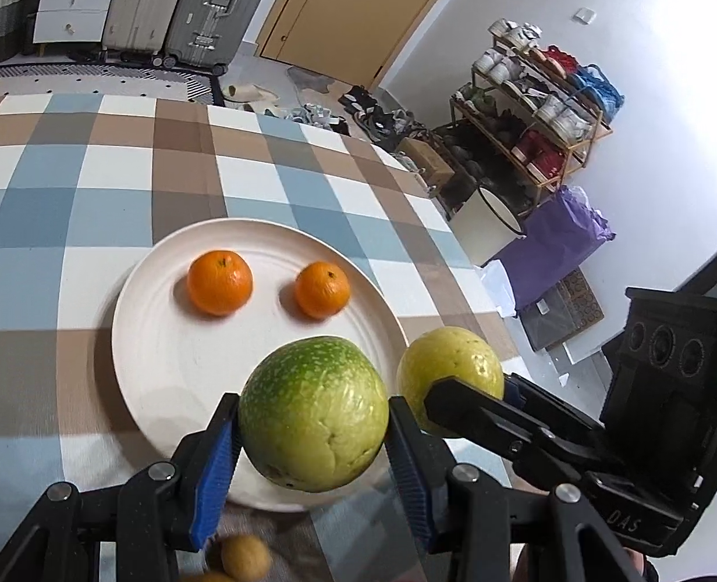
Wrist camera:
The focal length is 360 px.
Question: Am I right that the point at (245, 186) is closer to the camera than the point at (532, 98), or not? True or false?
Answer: True.

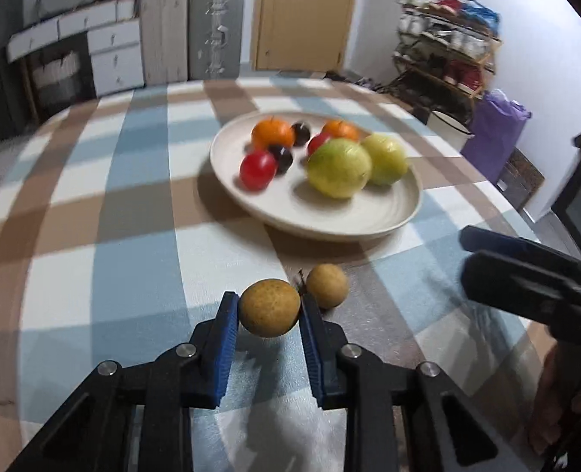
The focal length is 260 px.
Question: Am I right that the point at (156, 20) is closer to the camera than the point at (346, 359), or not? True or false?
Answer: False.

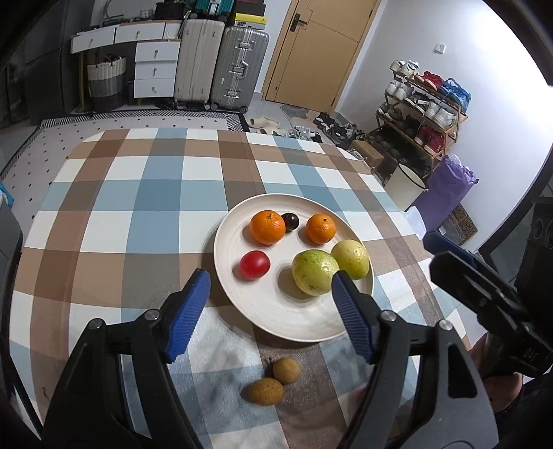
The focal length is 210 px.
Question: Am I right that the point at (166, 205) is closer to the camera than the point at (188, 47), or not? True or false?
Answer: True.

